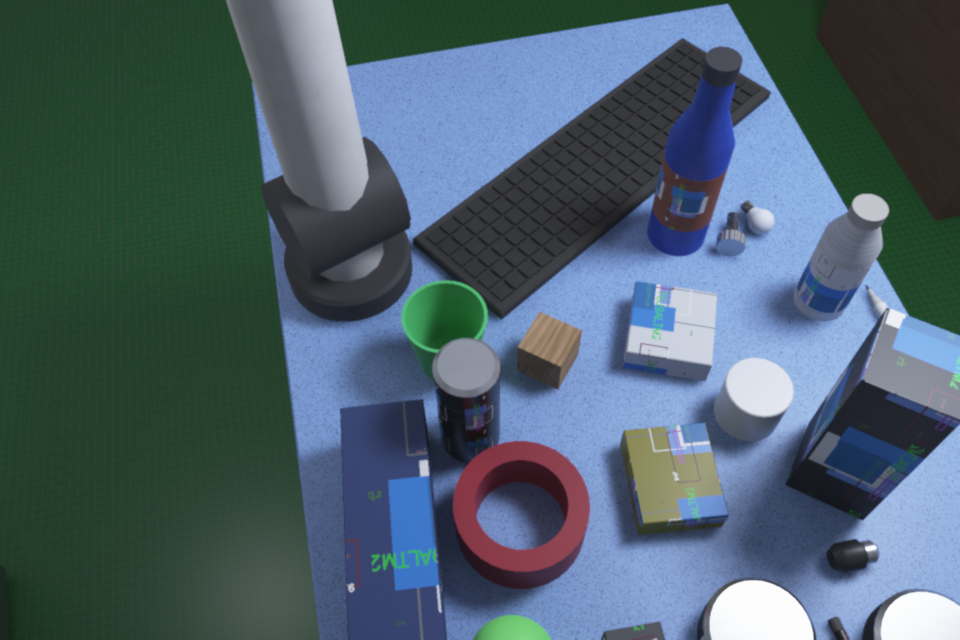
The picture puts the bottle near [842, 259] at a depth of 782 millimeters.
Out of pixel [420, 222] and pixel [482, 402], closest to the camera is pixel [482, 402].
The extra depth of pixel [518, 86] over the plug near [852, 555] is 330 millimeters.
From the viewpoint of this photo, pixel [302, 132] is 694 millimeters away.
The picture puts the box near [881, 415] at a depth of 629 millimeters.
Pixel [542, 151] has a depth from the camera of 967 millimeters.
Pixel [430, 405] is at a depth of 818 millimeters.
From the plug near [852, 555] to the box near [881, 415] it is 149 millimeters.
